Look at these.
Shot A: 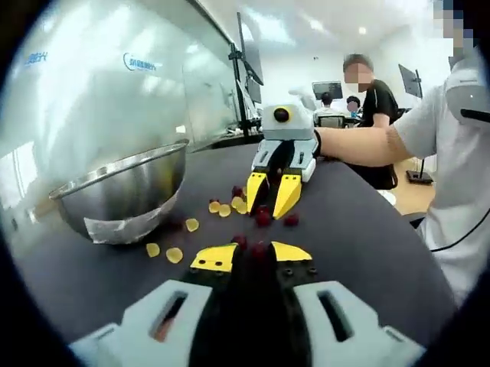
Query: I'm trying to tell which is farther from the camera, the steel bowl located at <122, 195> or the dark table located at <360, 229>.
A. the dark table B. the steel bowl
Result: A
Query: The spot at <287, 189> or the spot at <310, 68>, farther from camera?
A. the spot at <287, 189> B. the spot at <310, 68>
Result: B
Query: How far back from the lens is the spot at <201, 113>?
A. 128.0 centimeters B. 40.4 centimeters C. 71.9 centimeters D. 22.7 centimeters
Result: A
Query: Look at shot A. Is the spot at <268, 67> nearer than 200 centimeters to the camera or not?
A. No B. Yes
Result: A
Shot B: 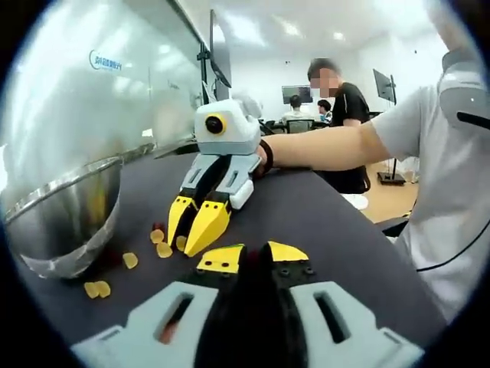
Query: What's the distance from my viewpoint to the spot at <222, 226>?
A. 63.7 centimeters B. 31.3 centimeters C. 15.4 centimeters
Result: C
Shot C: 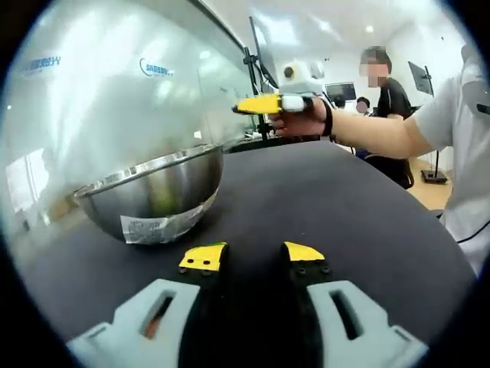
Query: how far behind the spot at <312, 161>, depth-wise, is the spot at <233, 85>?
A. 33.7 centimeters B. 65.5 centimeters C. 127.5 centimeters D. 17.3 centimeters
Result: C
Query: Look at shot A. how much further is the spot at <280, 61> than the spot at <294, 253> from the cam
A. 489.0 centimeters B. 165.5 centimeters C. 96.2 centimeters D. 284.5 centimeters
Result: D
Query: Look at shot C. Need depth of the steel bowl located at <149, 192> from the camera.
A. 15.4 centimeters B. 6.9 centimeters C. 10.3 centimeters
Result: C
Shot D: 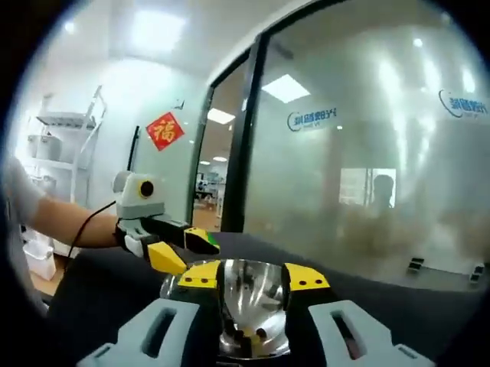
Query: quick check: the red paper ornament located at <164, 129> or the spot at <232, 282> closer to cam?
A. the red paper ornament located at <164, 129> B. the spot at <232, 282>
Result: B
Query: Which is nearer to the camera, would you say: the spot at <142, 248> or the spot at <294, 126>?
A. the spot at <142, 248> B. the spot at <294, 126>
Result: A
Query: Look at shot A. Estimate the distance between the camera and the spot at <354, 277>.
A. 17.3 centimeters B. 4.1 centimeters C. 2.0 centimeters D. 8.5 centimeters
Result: D
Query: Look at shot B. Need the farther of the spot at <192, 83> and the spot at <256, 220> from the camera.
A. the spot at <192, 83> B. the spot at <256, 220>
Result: A
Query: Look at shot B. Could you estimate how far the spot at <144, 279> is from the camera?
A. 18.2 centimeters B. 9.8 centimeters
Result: B
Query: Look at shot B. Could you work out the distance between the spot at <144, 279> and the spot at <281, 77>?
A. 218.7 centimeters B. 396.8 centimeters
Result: B
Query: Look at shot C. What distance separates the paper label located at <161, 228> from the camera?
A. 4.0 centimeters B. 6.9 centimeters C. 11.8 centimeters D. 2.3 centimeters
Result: C
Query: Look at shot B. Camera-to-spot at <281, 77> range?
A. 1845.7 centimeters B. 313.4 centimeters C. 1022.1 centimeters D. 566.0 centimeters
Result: B
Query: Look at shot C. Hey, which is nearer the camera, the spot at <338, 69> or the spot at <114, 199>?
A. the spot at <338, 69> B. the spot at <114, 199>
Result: B
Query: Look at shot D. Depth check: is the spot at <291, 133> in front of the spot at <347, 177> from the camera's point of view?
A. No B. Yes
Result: A
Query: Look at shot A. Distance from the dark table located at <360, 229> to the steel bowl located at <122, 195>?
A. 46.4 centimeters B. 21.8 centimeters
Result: B
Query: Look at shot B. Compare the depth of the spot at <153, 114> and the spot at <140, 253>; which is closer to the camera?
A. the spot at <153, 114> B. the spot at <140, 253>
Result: B
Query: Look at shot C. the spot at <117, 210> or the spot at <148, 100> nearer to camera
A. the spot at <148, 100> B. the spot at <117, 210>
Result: B
